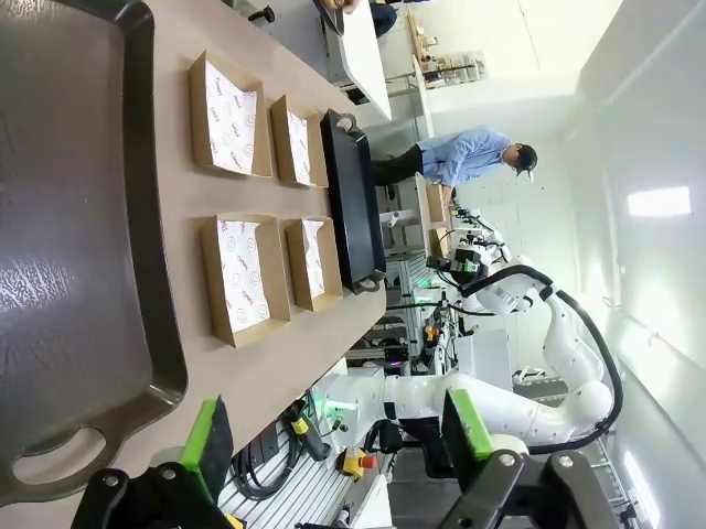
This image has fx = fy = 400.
The depth of point (56,331) is 24 cm.
The depth of point (621,28) is 206 cm.
Between point (83,109) and point (263,341), the one that comes first in depth is point (83,109).
Point (185,78) is at a depth of 41 cm.
The picture puts point (64,29) at a depth of 24 cm.
Seen from the camera, point (312,75) lies at a depth of 80 cm.
The 3D distance between point (312,75) and point (83,109) comes to 63 cm.
The vector from point (185,78) to point (56,331) has a length of 33 cm.
